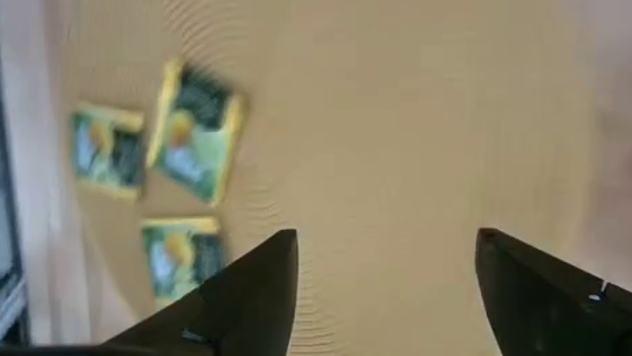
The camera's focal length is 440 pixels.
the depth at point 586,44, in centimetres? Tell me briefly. In camera coordinates, point 586,44 has a depth of 17.3 centimetres.
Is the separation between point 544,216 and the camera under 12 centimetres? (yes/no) no
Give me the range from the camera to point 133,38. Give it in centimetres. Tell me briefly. The range from the camera to point 133,38 is 30.5 centimetres.
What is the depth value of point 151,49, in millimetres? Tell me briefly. From the lens, point 151,49 is about 299 millimetres away.
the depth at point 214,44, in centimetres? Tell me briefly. The depth of point 214,44 is 27.1 centimetres.
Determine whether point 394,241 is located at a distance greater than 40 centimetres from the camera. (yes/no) no
